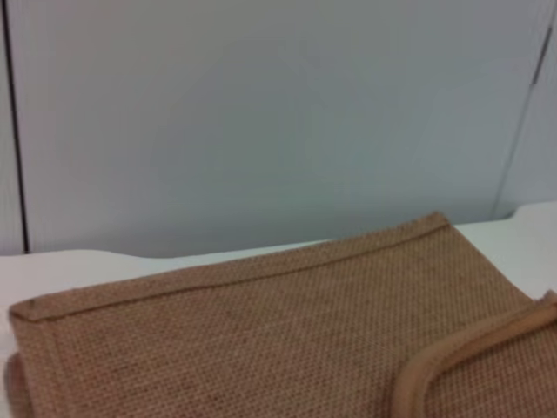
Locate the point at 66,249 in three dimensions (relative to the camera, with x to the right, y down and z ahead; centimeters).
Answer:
(-13.5, 2.5, 35.0)

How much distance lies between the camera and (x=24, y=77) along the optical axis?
299 mm

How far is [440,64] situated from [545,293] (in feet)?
0.590

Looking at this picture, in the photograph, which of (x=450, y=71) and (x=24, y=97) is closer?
(x=24, y=97)

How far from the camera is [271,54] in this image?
347 millimetres

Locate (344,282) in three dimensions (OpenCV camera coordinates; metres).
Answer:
(0.046, 0.046, 0.340)

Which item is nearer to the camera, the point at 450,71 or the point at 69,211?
the point at 69,211

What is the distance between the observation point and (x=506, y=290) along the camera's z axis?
355 millimetres

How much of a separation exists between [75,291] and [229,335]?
90 mm

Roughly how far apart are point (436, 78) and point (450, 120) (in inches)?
1.59

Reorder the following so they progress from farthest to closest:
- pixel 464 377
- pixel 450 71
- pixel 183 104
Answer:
pixel 450 71 → pixel 183 104 → pixel 464 377

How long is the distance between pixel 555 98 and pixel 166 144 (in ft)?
1.129

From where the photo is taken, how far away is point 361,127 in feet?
1.306

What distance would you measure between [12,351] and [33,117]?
13.1 centimetres

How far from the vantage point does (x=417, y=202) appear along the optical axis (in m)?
0.452

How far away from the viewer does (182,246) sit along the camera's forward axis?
0.381m

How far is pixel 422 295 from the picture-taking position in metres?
0.338

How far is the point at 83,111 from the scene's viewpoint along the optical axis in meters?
0.318

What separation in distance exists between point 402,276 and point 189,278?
0.464ft

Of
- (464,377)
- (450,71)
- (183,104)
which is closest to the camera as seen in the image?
(464,377)

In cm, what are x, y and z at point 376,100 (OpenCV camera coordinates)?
(7.7, -8.2, 39.3)

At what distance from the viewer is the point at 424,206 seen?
0.457 meters
